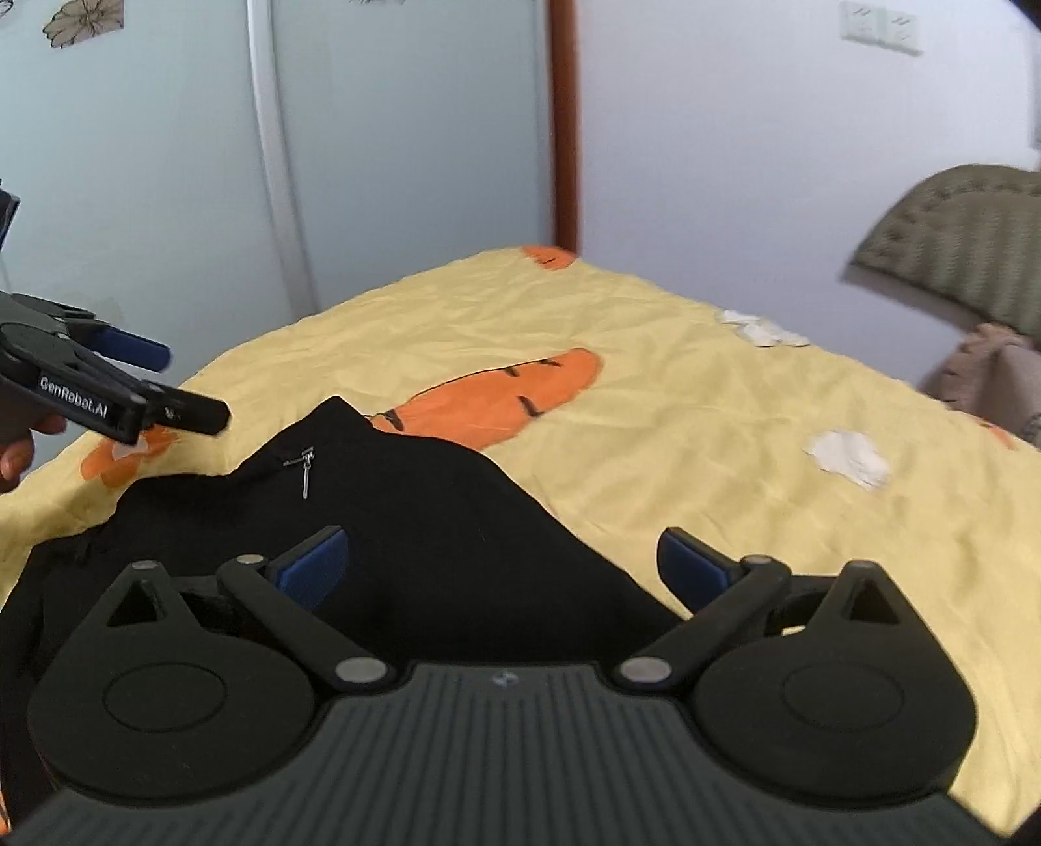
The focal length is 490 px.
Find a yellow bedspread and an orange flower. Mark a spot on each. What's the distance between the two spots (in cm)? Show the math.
Yellow bedspread: pixel (691, 427), depth ≈ 32.3 cm
Orange flower: pixel (551, 256), depth ≈ 62.0 cm
Offset in the image plane ≈ 23.6 cm
Depth offset = 62.0 − 32.3 = 29.7 cm
Distance = √(offset in the image plane² + depth offset²) = √(23.6² + 29.7²) = 37.9 cm
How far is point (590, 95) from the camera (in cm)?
105.3
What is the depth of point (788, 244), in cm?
89.7
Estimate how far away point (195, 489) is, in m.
0.277
